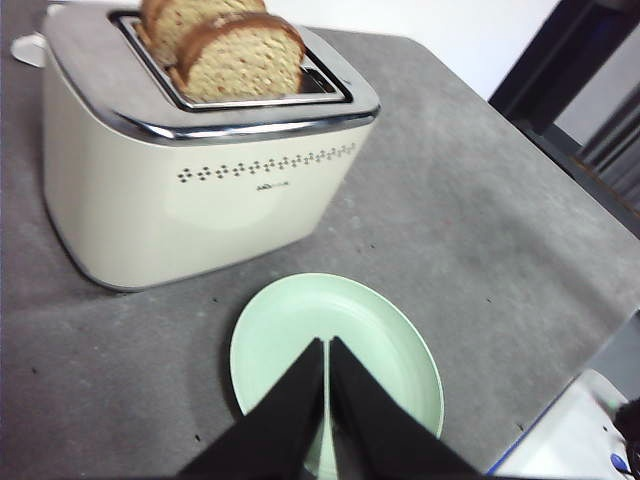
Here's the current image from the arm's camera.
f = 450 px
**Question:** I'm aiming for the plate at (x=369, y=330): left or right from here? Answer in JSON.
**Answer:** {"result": "right"}

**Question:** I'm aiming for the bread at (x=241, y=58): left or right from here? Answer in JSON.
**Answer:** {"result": "left"}

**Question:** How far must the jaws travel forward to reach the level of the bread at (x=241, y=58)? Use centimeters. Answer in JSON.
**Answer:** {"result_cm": 23.4}

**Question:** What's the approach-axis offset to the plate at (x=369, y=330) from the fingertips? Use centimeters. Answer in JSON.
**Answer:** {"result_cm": 29.3}

